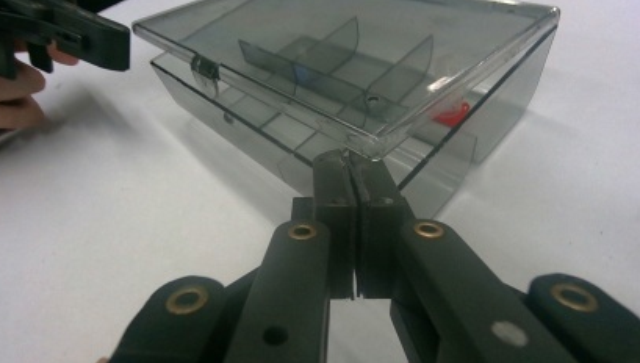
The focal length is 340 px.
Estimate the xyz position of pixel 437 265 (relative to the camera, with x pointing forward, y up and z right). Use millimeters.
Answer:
(60, -15, 21)

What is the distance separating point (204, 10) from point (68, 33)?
3.20 inches

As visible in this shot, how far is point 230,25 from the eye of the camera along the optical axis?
0.23 meters

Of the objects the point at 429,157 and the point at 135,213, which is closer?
the point at 429,157

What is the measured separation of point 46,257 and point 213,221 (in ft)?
0.32

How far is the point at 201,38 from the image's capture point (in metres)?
0.22

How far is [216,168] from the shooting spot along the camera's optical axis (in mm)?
200

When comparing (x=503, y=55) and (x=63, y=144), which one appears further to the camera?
(x=63, y=144)

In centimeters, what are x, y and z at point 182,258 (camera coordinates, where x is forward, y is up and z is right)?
(16.4, -3.7, -6.6)

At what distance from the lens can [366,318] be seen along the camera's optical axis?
0.13 metres

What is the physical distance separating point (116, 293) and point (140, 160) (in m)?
0.09

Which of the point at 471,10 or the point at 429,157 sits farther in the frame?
the point at 471,10

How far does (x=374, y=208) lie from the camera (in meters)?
0.07

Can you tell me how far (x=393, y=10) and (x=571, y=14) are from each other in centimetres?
12.4

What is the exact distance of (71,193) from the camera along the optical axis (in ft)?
0.70

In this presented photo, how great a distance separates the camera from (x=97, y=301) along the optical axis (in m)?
0.16

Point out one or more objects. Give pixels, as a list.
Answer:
- clear smoky compartment box (341,74)

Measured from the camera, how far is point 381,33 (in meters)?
0.22
